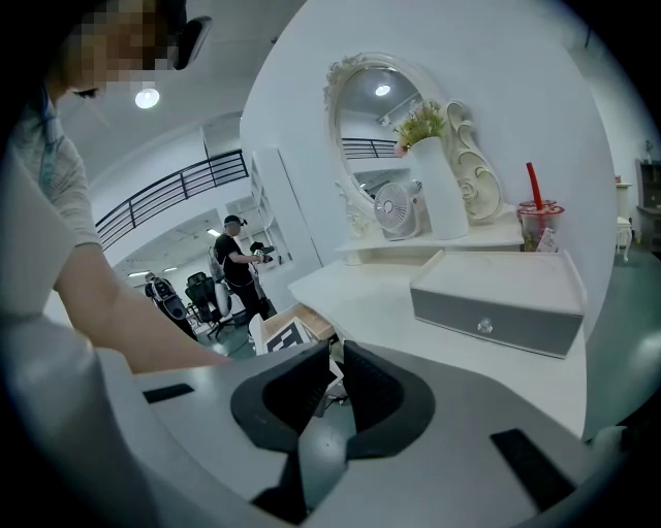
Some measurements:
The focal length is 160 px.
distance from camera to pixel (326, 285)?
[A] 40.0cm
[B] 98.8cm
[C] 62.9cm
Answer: [C]
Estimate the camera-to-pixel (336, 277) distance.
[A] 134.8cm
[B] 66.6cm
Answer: [B]
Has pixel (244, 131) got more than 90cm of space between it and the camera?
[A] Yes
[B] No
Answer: [A]
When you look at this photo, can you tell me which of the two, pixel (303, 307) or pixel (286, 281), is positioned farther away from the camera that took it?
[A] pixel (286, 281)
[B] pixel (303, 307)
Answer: [A]
